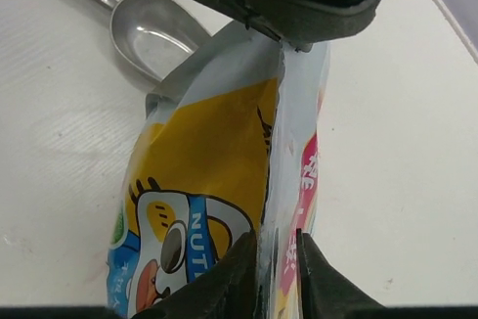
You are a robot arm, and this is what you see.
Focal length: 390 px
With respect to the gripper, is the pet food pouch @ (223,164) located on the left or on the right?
left
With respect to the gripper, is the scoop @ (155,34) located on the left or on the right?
left
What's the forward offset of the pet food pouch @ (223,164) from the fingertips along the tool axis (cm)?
3.7 centimetres
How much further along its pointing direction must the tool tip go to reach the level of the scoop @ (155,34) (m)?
0.303 metres
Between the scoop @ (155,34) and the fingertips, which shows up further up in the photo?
the scoop @ (155,34)
